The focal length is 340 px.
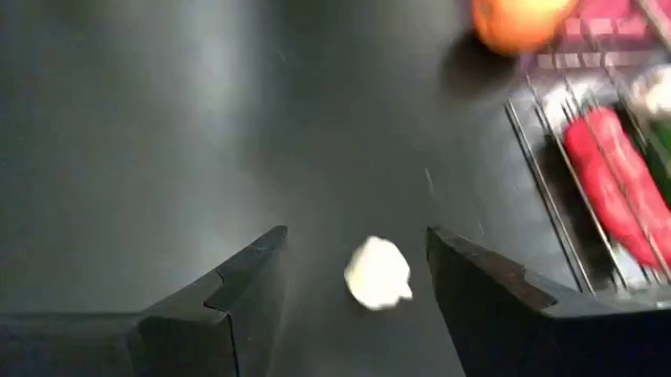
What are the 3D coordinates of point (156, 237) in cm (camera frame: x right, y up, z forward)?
(-10.4, -3.0, 20.1)

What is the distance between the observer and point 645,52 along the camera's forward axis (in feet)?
1.109

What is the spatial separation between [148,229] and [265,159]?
0.083 metres

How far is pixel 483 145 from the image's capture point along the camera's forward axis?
0.265 metres

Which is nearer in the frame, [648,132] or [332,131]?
[332,131]

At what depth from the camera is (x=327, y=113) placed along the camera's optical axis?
25.3cm

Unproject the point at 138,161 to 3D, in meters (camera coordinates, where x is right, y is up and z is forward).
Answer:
(-0.124, 0.015, 0.217)

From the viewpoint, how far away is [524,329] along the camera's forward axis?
0.204ft

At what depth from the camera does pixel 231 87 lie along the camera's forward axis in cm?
24.9

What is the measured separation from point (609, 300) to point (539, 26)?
0.203 m

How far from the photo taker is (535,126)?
0.279m

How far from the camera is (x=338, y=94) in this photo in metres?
0.261

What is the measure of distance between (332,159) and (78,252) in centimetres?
16.2

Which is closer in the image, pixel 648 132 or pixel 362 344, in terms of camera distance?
pixel 362 344

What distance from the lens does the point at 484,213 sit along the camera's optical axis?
0.242 m

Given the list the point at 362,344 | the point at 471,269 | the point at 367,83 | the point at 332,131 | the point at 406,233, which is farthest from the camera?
the point at 367,83

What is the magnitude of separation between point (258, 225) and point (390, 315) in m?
0.097

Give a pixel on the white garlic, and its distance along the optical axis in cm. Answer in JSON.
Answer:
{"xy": [377, 274], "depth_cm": 18.4}
